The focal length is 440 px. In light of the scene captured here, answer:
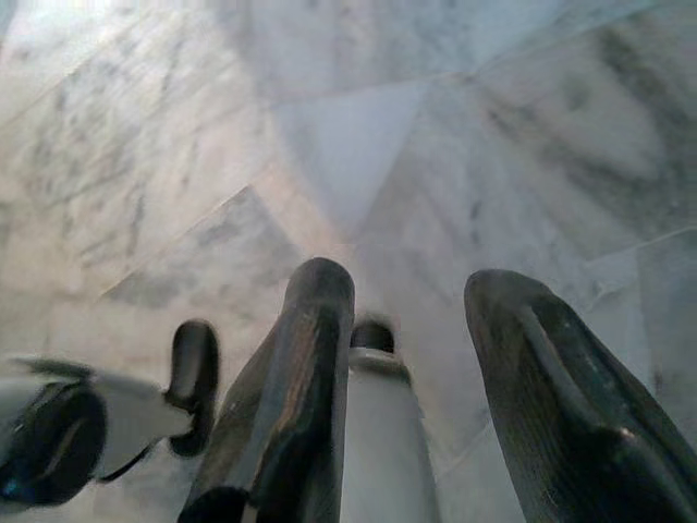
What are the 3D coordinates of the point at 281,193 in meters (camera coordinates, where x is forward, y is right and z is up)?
(0.655, -0.099, 0.088)

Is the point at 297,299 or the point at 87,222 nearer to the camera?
the point at 297,299

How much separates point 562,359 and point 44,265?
0.794m

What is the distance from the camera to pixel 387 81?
646mm

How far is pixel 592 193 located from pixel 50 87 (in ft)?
2.729

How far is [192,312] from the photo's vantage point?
65.7 centimetres

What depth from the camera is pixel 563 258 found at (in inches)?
24.28

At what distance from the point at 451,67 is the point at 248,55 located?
30.2 cm

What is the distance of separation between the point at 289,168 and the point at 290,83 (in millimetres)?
128

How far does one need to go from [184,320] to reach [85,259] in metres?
0.184

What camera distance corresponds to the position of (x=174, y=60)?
681 millimetres

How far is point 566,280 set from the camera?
615 millimetres

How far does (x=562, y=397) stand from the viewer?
2.43 inches

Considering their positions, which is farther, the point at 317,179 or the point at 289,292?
the point at 317,179

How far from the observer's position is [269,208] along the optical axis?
0.655 metres

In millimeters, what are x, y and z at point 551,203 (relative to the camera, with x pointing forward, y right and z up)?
(620, 285, 69)

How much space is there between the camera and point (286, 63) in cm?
66.3

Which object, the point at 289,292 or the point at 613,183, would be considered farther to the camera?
the point at 613,183

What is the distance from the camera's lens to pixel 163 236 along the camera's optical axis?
66.8 centimetres

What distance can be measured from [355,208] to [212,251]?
8.72 inches

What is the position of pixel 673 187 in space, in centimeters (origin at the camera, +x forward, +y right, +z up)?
(60.6, 44.7, 8.8)
